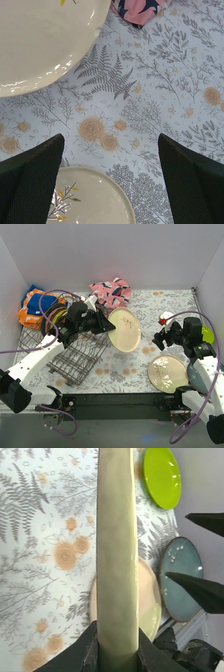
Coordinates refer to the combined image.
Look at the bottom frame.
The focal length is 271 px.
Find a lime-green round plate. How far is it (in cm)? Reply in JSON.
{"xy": [162, 474], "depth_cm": 63.2}
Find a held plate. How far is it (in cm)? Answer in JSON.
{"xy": [116, 565], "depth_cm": 10.2}
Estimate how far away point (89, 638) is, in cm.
11.3
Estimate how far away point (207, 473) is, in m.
0.644
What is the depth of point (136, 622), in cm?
10.6
